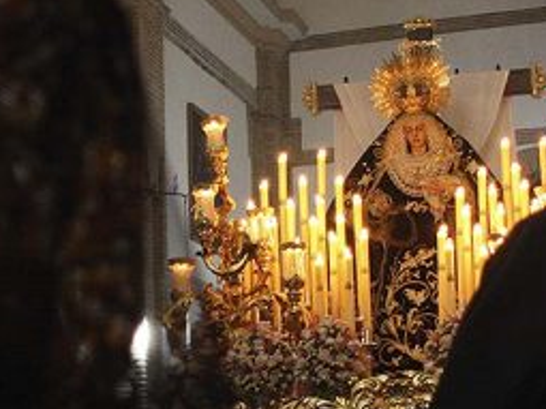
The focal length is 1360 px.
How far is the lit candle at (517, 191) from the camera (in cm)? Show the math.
Opposite edges: (519, 163), (512, 219)
Physical size ~ 32.2 cm
Apparent size = sqrt((519 - 512)**2 + (219 - 163)**2) = 56 px
Distance = focal length * physical size / apparent size = 1360 * 32.2 / 56 = 782.0 cm
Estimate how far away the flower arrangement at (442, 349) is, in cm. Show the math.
Opposite edges: (449, 321), (429, 371)
Physical size ~ 28.2 cm
Apparent size = sqrt((449 - 429)**2 + (371 - 321)**2) = 54 px
Distance = focal length * physical size / apparent size = 1360 * 28.2 / 54 = 710.2 cm
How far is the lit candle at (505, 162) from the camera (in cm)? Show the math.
Opposite edges: (502, 135), (503, 190)
Physical size ~ 32.4 cm
Apparent size = sqrt((503 - 502)**2 + (190 - 135)**2) = 55 px
Distance = focal length * physical size / apparent size = 1360 * 32.4 / 55 = 801.2 cm
